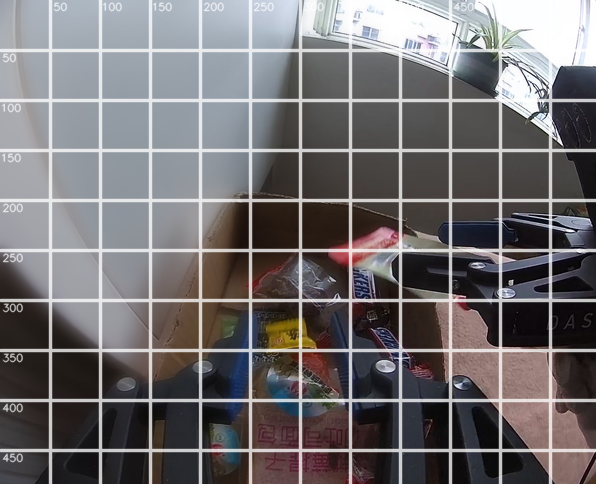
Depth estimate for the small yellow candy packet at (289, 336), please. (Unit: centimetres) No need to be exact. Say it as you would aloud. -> eighteen centimetres
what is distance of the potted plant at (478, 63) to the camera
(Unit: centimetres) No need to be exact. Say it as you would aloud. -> forty-three centimetres
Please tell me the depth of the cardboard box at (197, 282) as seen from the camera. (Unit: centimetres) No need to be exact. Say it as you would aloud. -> sixteen centimetres
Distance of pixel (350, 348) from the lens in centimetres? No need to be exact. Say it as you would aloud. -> eight centimetres
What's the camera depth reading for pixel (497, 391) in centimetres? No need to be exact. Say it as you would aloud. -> seventeen centimetres
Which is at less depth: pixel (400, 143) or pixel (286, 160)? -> pixel (400, 143)
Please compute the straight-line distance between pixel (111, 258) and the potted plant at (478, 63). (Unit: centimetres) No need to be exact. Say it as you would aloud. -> eighty-one centimetres
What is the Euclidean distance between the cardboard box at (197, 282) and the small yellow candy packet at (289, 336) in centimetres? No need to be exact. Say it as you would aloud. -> seven centimetres
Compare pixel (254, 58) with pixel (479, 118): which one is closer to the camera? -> pixel (254, 58)
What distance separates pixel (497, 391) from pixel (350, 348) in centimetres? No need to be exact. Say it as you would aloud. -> twenty-four centimetres
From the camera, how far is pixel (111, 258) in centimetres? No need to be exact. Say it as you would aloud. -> thirteen centimetres
